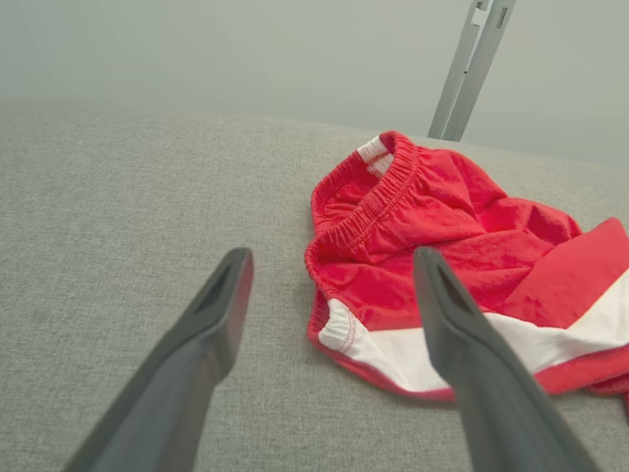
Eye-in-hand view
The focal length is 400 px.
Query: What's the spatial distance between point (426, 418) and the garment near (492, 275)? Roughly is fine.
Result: 9 centimeters
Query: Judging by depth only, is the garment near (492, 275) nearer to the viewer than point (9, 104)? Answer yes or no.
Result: yes
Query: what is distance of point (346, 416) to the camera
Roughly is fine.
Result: 20 centimeters
